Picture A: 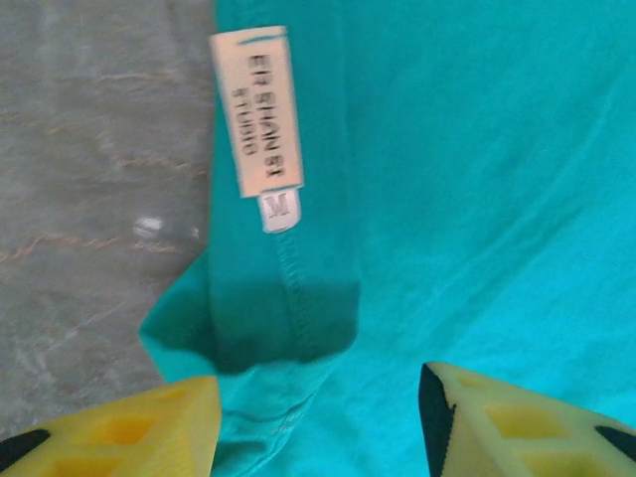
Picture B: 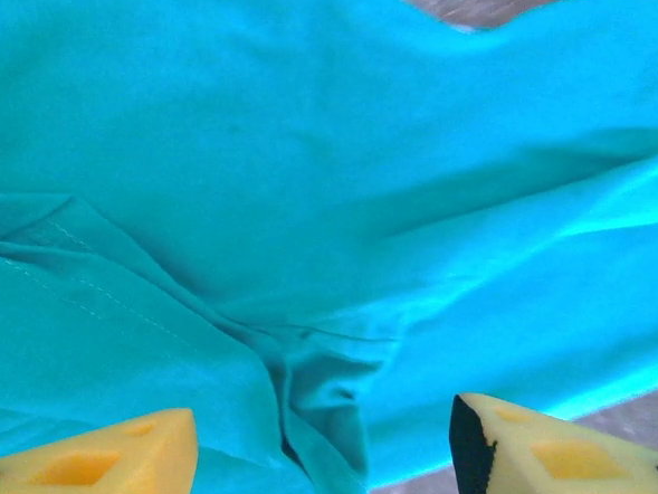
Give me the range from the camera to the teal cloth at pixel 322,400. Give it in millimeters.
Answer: ~154mm
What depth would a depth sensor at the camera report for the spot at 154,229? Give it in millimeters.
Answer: ~141mm
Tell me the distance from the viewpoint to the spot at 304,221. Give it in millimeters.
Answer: ~154mm
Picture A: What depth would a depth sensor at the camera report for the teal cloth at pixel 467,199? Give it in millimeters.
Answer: ~113mm
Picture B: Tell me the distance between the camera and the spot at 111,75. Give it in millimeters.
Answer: ~131mm
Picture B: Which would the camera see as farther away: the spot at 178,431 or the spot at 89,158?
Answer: the spot at 89,158
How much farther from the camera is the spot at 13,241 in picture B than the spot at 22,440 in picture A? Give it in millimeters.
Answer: 65mm
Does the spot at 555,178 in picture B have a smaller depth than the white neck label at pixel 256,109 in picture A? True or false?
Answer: false
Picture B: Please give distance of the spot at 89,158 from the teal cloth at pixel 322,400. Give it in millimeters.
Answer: ~111mm
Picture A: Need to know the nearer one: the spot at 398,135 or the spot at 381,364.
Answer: the spot at 398,135
